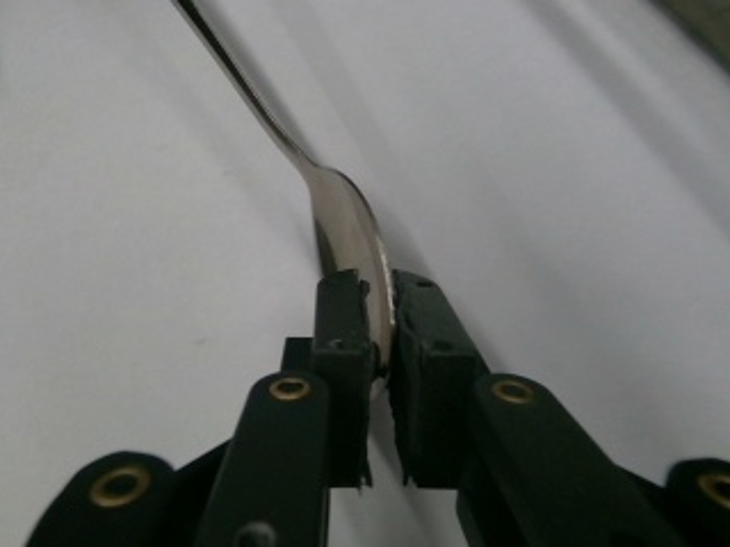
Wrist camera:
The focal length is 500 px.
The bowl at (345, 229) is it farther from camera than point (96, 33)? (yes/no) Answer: no
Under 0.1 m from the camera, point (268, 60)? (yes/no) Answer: no
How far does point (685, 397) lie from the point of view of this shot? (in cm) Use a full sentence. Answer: In camera coordinates, point (685, 397) has a depth of 11.1 cm.
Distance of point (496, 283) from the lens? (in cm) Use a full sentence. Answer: The camera sees point (496, 283) at a depth of 12.2 cm.
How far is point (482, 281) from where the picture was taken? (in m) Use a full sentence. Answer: The estimated depth of point (482, 281) from the camera is 0.122 m.
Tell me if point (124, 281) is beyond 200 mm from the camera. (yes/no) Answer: no
